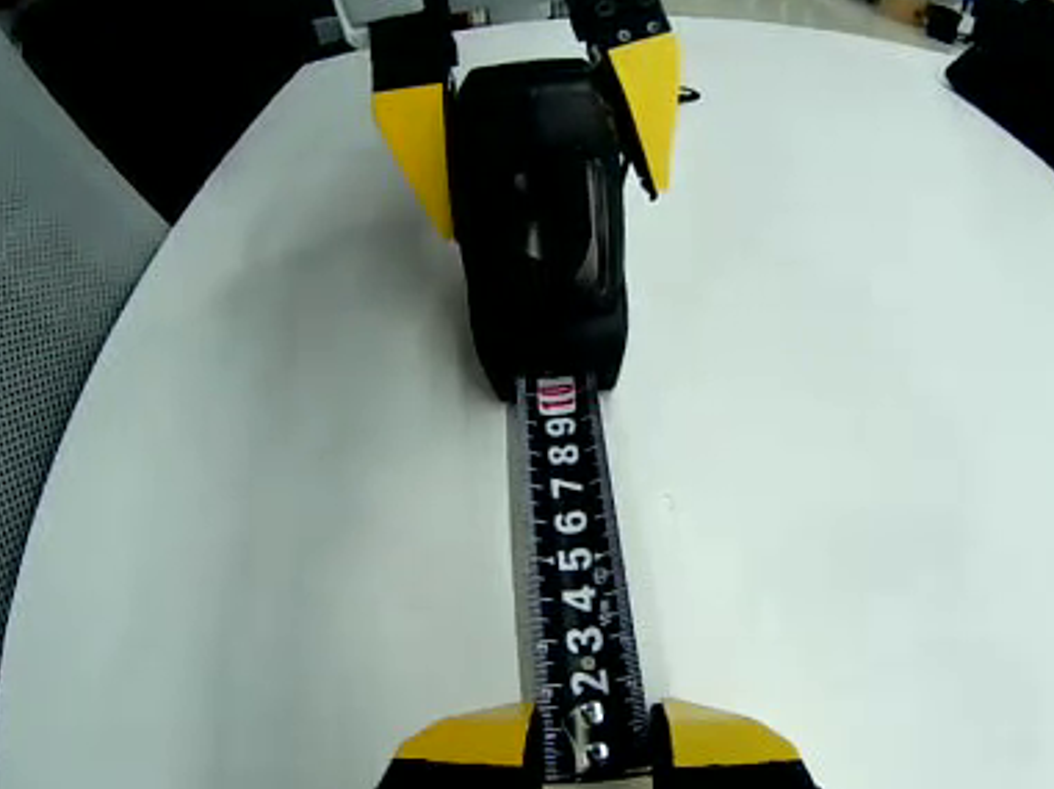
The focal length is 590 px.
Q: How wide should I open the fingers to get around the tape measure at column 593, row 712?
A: Close to 0.9 in.
